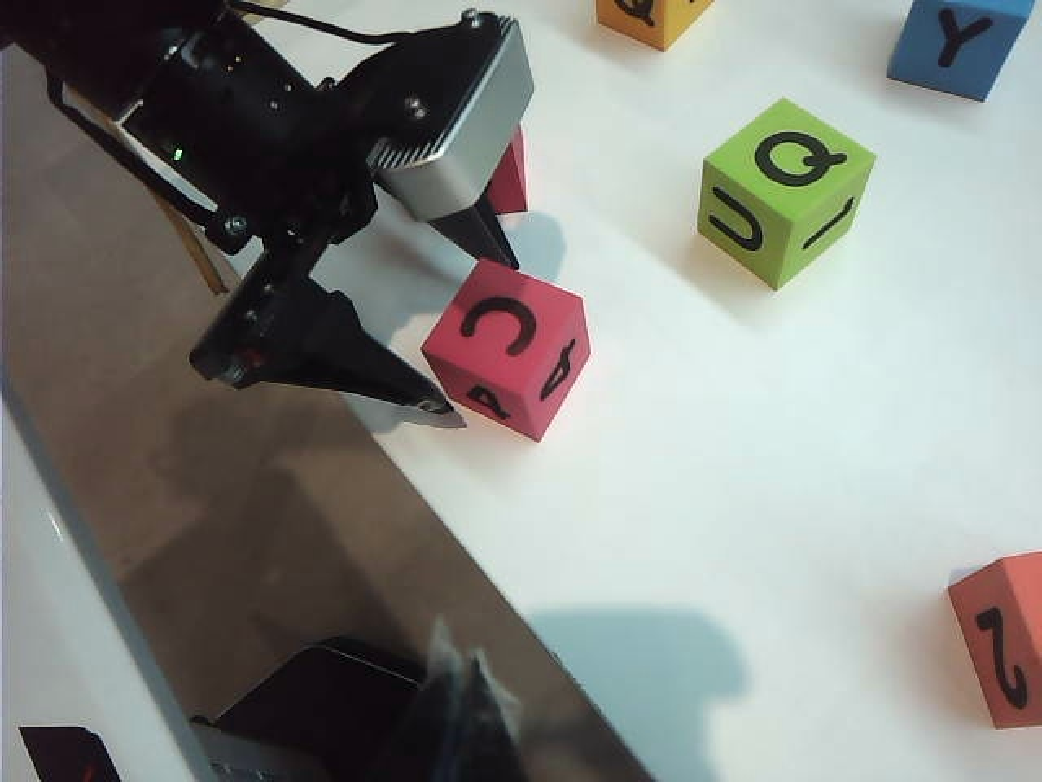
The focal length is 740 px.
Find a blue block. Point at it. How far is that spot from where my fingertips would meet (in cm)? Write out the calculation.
Where the fingertips would meet: pixel (461, 676), depth: about 9.6 cm
Blue block: pixel (953, 48), depth: about 36.4 cm
Ahead = object depth - fingertip depth = 36.4 - 9.6 = 26.8 cm
Right of the fingertips: about 21.7 cm
Down from the fingertips: about -20.4 cm
Total distance = sqrt(ahead^2 + right^2 + down^2) = sqrt(26.8^2 + 21.7^2 + (-20.4)^2) = 40.1 cm
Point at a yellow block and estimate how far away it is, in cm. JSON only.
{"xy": [653, 28], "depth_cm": 42.0}
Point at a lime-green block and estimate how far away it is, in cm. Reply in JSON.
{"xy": [783, 188], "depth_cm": 31.4}
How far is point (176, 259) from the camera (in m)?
1.424
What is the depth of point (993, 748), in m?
0.259
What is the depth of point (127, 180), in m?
1.537
